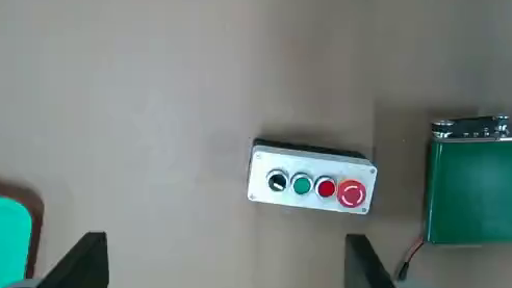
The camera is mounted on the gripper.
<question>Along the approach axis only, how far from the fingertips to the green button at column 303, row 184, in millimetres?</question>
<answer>376 millimetres or so.</answer>
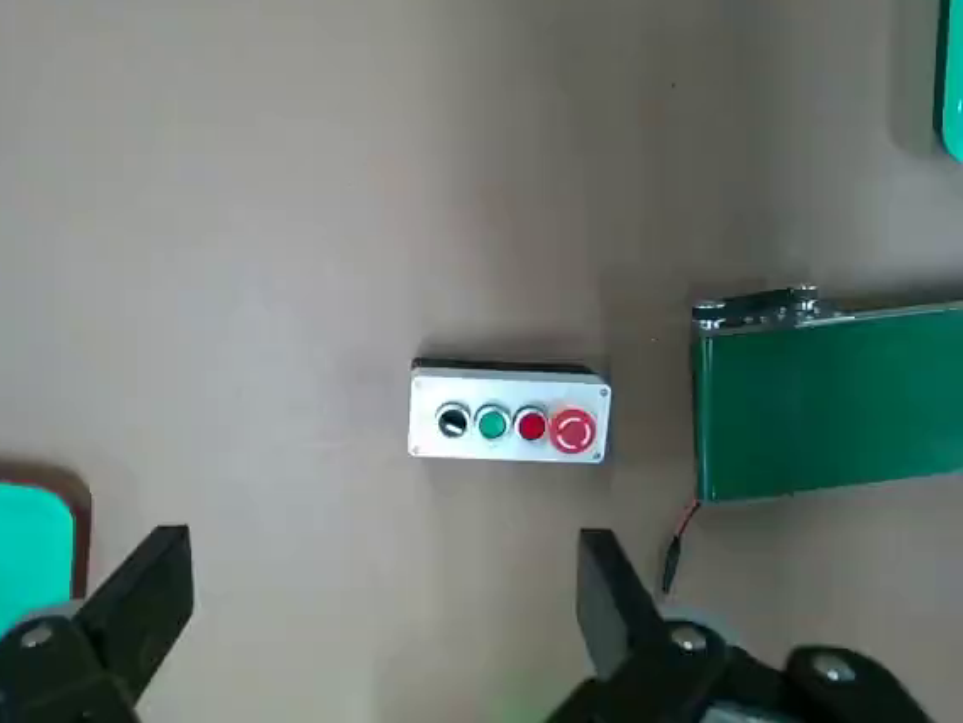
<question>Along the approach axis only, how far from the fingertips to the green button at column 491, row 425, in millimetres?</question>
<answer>387 millimetres or so.</answer>
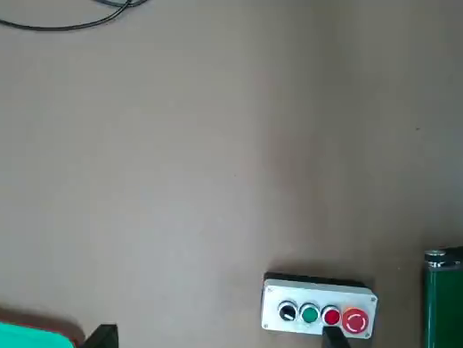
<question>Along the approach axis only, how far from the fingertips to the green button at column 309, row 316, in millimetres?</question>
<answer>346 millimetres or so.</answer>
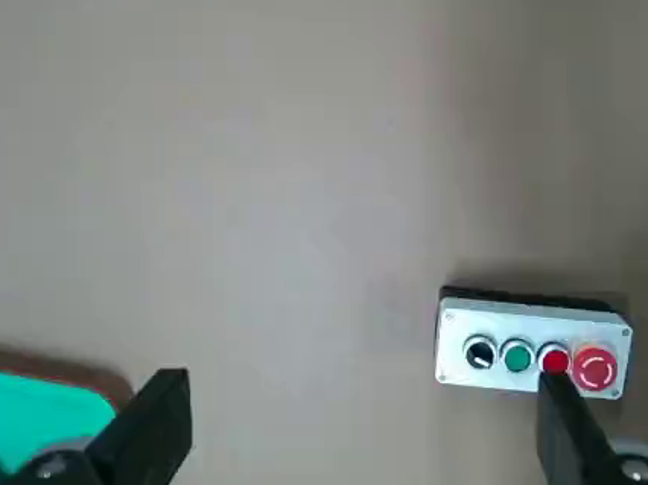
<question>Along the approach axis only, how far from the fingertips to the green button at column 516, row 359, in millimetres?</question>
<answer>347 millimetres or so.</answer>
